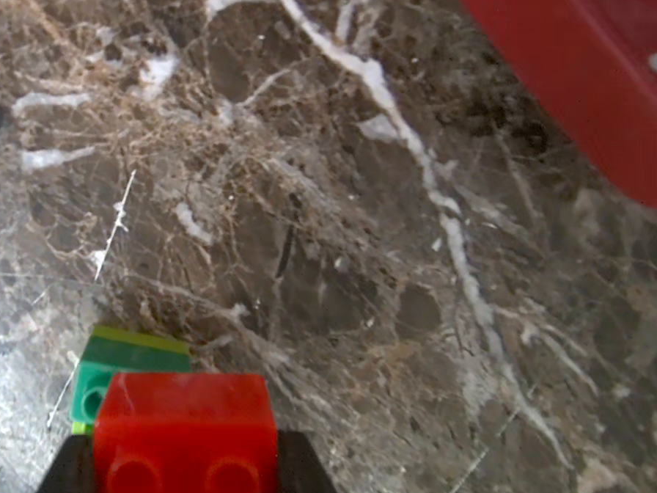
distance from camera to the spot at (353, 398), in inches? ~7.2 in.
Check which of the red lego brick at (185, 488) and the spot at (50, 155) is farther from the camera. The spot at (50, 155).
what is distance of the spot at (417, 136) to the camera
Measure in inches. ~6.9 in.
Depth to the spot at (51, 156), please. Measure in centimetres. ~13.7 cm.
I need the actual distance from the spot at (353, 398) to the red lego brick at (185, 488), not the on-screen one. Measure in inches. ~4.0 in.
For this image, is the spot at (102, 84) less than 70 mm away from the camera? Nope.
